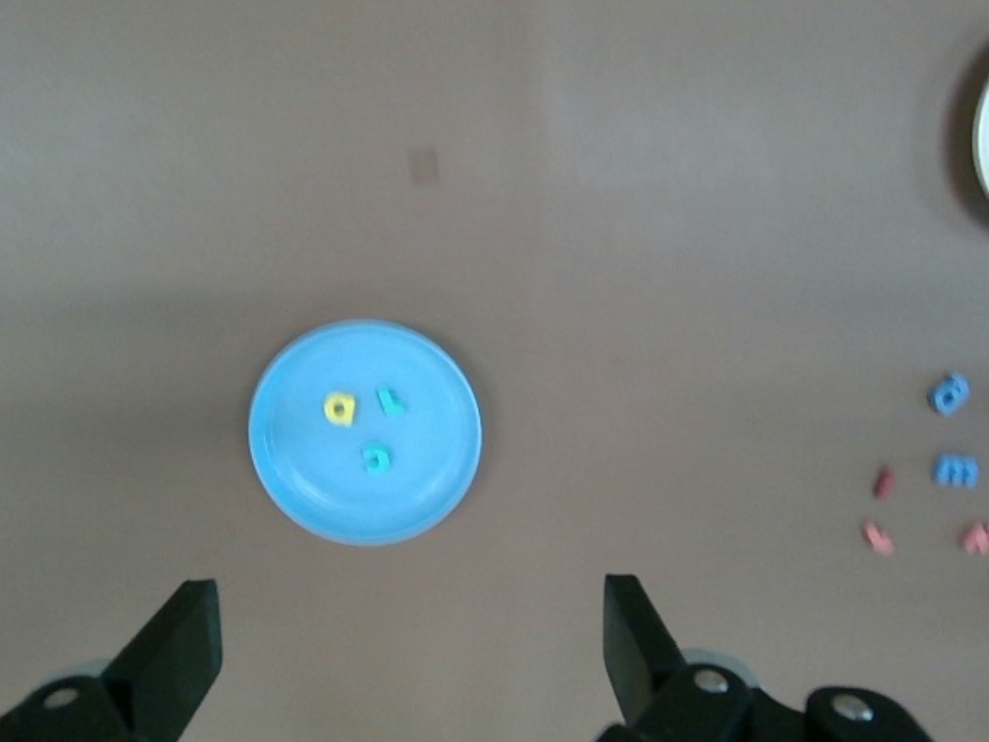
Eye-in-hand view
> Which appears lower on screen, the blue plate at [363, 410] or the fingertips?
The fingertips.
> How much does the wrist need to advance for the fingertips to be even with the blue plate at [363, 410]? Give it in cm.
41 cm.
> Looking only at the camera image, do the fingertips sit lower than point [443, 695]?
No.
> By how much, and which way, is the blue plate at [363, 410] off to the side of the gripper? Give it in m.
Left by 0.07 m.
